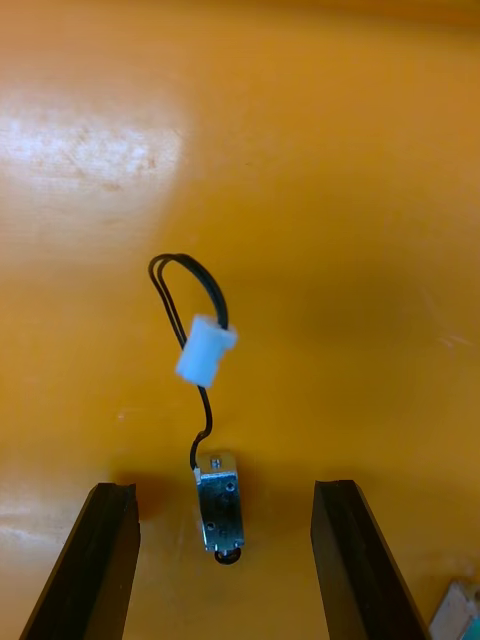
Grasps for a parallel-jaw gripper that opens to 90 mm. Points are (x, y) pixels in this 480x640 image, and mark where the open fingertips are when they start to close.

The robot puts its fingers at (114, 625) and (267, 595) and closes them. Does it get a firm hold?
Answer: No

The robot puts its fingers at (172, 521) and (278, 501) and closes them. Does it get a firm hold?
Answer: Yes

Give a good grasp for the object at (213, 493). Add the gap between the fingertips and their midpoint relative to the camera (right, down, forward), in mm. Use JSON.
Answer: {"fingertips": [[159, 503], [282, 481]], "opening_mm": 33, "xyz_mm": [-3, 48, 103]}

